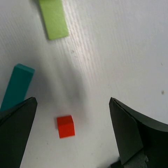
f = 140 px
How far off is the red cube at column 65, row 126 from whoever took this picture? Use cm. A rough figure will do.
21 cm
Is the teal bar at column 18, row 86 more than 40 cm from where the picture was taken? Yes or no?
no
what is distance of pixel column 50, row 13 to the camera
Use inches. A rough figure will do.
6 in
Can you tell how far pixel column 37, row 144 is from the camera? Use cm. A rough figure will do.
23 cm
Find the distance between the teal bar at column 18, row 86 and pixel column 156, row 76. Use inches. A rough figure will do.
9 in
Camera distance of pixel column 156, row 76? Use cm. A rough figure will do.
25 cm
